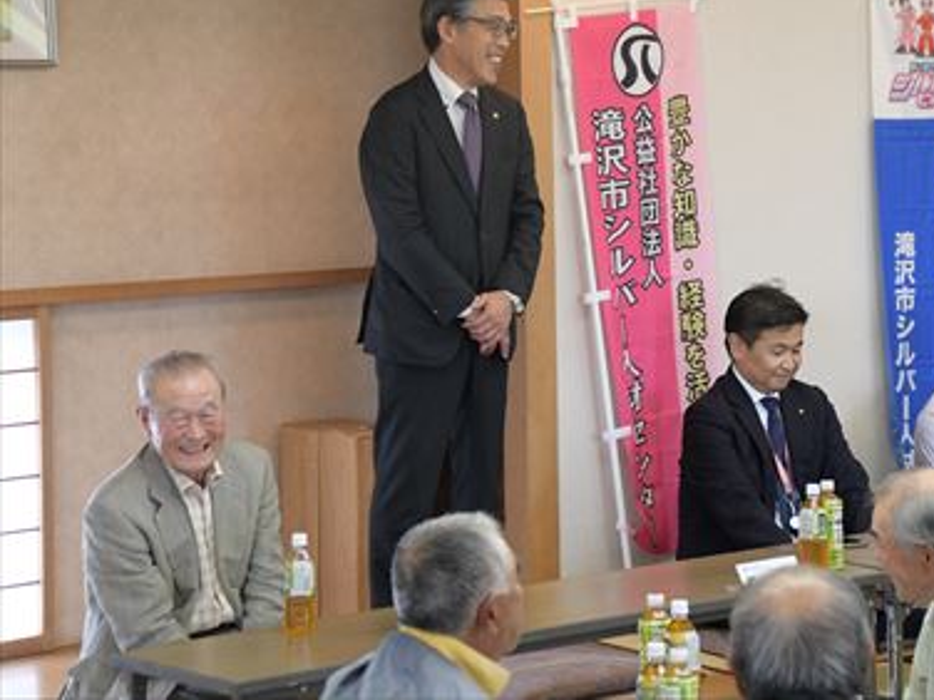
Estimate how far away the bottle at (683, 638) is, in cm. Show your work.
Edges: (674, 598), (696, 671)
Actual size ≈ 14.1 cm
Size in the image = √((696 - 674)² + (671 - 598)²) = 76 px
Focal length ≈ 3190 px
Distance from the camera = focal length × actual size / size in the image = 3190 × 14.1 / 76 = 591.8 cm
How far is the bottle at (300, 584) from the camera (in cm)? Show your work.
Edges: (302, 531), (298, 637)
Actual size ≈ 22.1 cm
Size in the image = √((302 - 298)² + (637 - 531)²) = 106 px
Distance from the camera = focal length × actual size / size in the image = 3190 × 22.1 / 106 = 665.1 cm
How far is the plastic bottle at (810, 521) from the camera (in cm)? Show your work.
Edges: (808, 485), (821, 567)
Actual size ≈ 19.0 cm
Size in the image = √((821 - 808)² + (567 - 485)²) = 83 px
Distance from the camera = focal length × actual size / size in the image = 3190 × 19.0 / 83 = 730.2 cm
